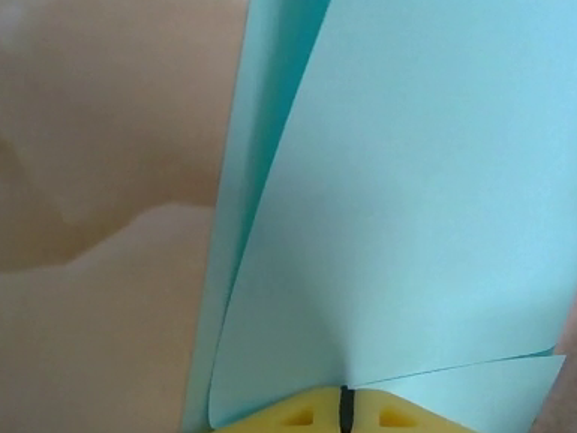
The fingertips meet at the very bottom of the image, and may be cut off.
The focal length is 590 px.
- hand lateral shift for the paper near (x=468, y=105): 0.02 m right
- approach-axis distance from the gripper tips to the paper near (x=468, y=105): 0.02 m
